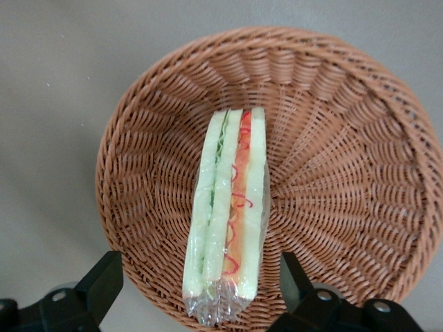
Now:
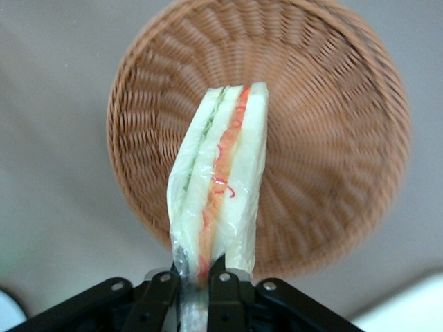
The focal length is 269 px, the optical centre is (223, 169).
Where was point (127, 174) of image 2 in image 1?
[117, 224]
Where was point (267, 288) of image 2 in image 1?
on the gripper
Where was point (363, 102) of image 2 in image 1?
[393, 174]
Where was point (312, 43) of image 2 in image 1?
[345, 104]
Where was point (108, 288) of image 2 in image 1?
on the gripper
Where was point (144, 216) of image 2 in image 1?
[133, 272]
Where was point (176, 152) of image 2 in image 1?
[174, 199]
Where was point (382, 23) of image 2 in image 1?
[416, 88]
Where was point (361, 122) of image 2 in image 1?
[386, 192]
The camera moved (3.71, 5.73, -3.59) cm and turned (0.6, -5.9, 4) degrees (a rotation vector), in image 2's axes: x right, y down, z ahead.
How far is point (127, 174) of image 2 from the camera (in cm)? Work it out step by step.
Same point in image 1: (117, 224)
Lens distortion: small
Without the rotation = (117, 224) rotated by (-0.6, 5.9, -4) degrees = (152, 231)
Shift in y = 231 - 174 = 57 px
Pixels from centre = 231 - 169 = 62 px
Depth = (focal length * move down - pixels from centre * move ahead) / shift = (269 * 5.73 - 62 * (-3.59)) / 57 = (1541.37 - (-222.58)) / 57 = 1763.95 / 57 = 30.9 cm
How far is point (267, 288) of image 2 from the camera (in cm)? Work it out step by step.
Same point in image 1: it moves with the camera, so can't triangulate
Estimated depth: about 10.7 cm
